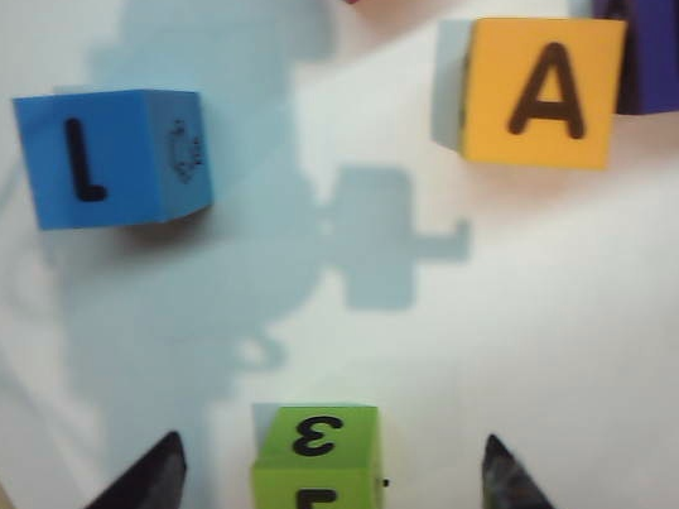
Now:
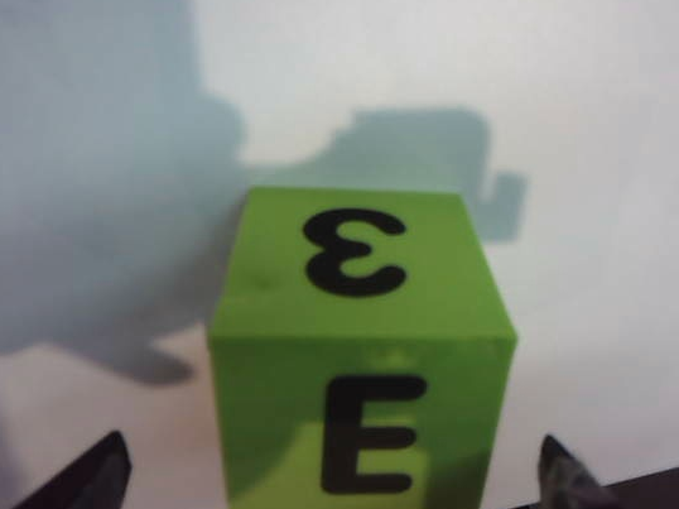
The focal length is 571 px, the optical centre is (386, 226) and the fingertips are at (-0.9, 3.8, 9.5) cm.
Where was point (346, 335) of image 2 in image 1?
[301, 471]
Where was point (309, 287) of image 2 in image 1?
[292, 452]
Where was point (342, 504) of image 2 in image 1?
out of view
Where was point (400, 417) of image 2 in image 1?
out of view
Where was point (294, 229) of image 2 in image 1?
[292, 427]
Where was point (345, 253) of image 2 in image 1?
[311, 437]
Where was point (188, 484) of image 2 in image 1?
out of view
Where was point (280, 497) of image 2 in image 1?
out of view
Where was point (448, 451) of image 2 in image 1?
out of view
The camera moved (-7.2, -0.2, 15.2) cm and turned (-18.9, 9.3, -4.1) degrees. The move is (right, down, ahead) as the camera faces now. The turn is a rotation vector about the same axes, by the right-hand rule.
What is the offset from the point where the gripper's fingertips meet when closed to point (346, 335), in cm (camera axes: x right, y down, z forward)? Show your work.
Match in image 1: (301, 471)
Lens distortion: small
Corrected for the turn = (301, 471) rotated by (18.9, -9.3, 4.1) degrees = (203, 265)
Shift in x = 203 − 346 = -143 px
Pixels from centre = 203 − 386 = -183 px
Depth = (focal length × move right − pixels from centre × move ahead) / shift = (571 × (-7.2) − (-183) × 15.2) / (-143) = (-4111.2 − (-2781.6)) / (-143) = -1329.6 / (-143) = 9.3 cm
Right of the camera = (x − centre x) × depth / focal length = (346 − 386) × 9.3 / 571 = -0.7 cm
Down from the camera = (y − centre y) × depth / focal length = (335 − 226) × 9.3 / 571 = 1.8 cm
Offset = (right, down, depth) − fingertips = (-0.7, 1.8, 9.3) − (-0.9, 3.8, 9.5) = (0.2, -2.0, -0.2) cm
If I closed now, would that point be between the fingertips? no
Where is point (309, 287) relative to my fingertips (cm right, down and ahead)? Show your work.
Match in image 1: (292, 452)
Lens distortion: small
Corrected for the turn = (292, 452) rotated by (18.9, -9.3, 4.1) degrees = (194, 247)
Shift in x = 194 − 309 = -115 px
Pixels from centre = 194 − 386 = -192 px
Depth = (focal length × move right − pixels from centre × move ahead) / shift = (571 × (-7.2) − (-192) × 15.2) / (-115) = (-4111.2 − (-2918.4)) / (-115) = -1192.8 / (-115) = 10.4 cm
Right of the camera = (x − centre x) × depth / focal length = (309 − 386) × 10.4 / 571 = -1.4 cm
Down from the camera = (y − centre y) × depth / focal length = (287 − 226) × 10.4 / 571 = 1.1 cm
Offset = (right, down, depth) − fingertips = (-1.4, 1.1, 10.4) − (-0.9, 3.8, 9.5) = (-0.5, -2.7, 0.9) cm
If I closed now, would that point be between the fingertips? no
